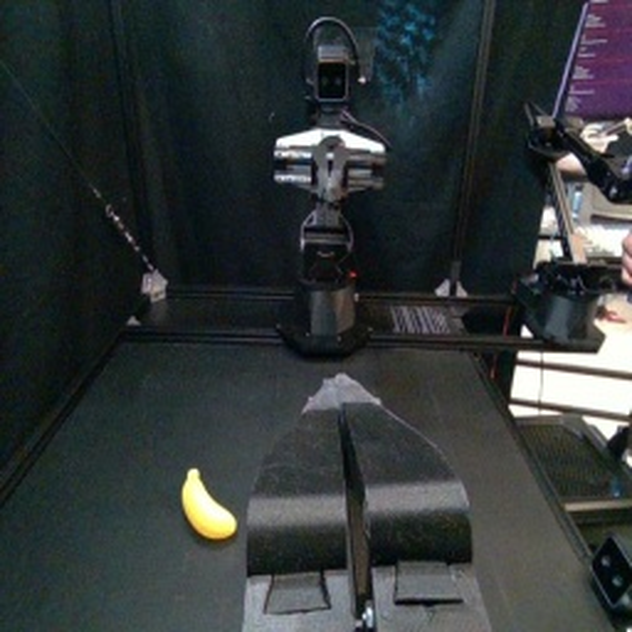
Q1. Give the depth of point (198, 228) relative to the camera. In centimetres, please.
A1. Roughly 112.2cm from the viewpoint.

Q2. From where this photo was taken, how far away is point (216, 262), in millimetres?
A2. Approximately 1150mm.

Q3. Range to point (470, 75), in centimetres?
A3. Maybe 98.9cm.

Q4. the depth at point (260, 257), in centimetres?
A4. Estimated at 114.3cm.

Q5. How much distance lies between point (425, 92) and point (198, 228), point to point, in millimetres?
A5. Roughly 687mm.

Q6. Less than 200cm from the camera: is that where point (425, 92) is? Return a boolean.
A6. True

